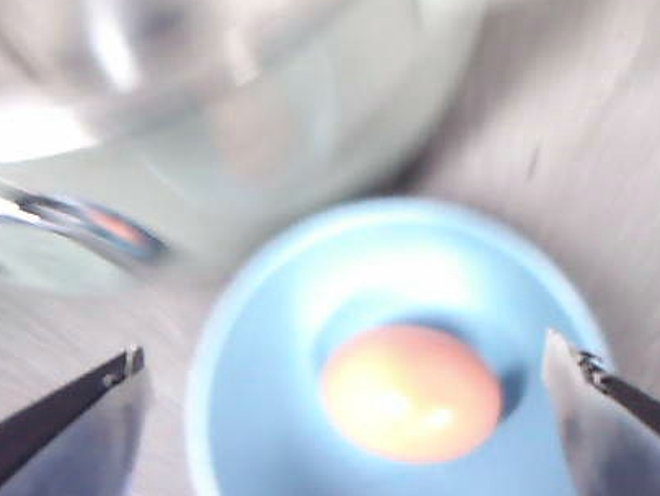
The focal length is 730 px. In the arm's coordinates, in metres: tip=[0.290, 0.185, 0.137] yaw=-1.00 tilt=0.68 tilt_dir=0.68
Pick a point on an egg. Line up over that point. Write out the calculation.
Egg: pixel (408, 390)
Spot straight below the gripper: (376, 402)
Gap right in the picture ≈ 0.010 m
Gap up in the picture ≈ 0.003 m
Picture right, in the arm's axes = (cos(yaw), sin(yaw)) = (cos(-1.00), sin(-1.00)) = (0.540, -0.841)
Picture up, in the arm's axes = (-sin(yaw), cos(yaw)) = (0.841, 0.540)
Move = gap right * picture right + gap up * picture up = 0.010 * (0.540, -0.841) + 0.003 * (0.841, 0.540) = (0.008, -0.007) m
New position = tip + move = (0.290, 0.185) + (0.008, -0.007) = (0.298, 0.178) m
Distance to move = sqrt(0.008^2 + (-0.007)^2) = 0.011 m
Lined up to begin with (within 0.02 m)? 0.011 < 0.02, so yes
